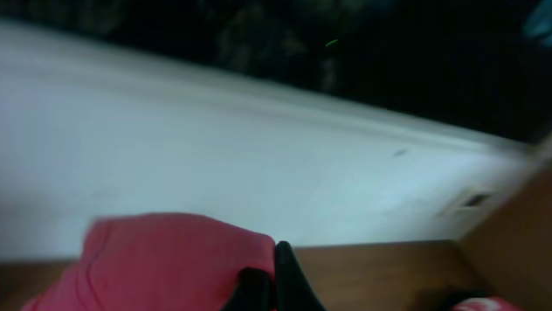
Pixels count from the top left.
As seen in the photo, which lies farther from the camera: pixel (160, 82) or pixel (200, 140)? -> pixel (200, 140)
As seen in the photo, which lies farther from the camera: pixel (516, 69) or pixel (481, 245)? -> pixel (481, 245)
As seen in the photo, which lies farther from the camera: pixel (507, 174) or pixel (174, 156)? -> pixel (507, 174)
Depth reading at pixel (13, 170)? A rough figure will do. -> about 38cm
